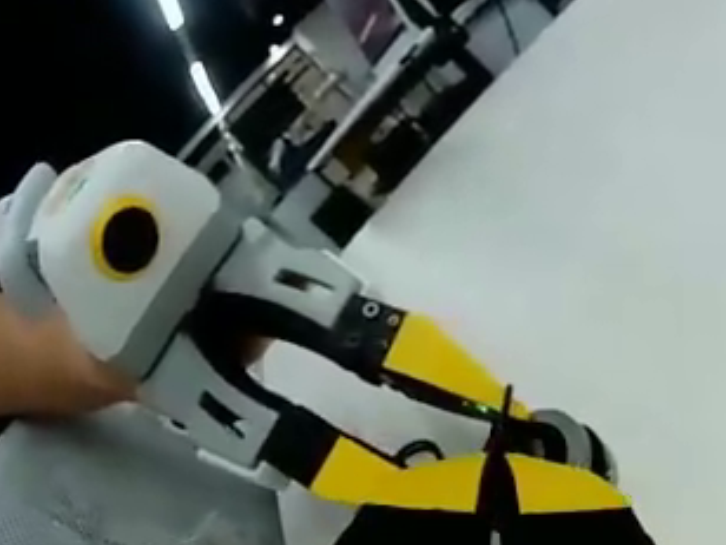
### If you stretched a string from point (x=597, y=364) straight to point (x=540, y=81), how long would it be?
Approximately 39.4 cm.

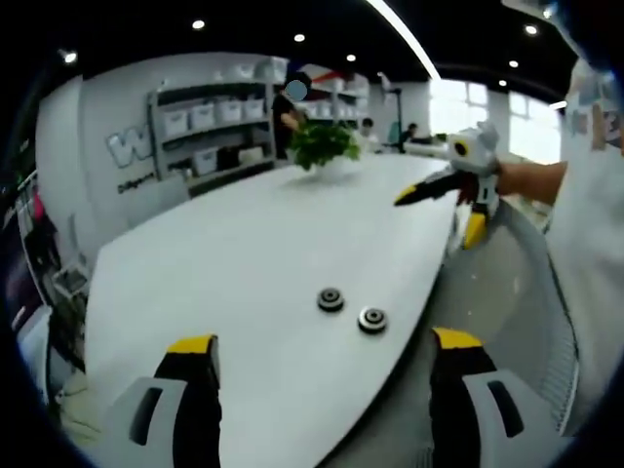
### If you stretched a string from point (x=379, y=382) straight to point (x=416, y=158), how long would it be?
Approximately 178.3 cm.

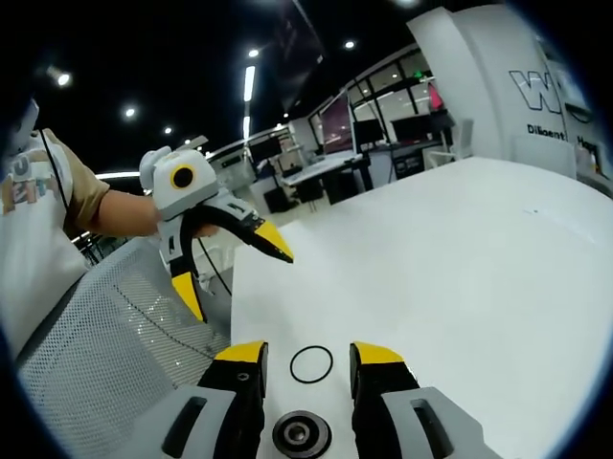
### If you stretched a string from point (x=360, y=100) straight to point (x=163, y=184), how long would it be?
Approximately 402.4 cm.

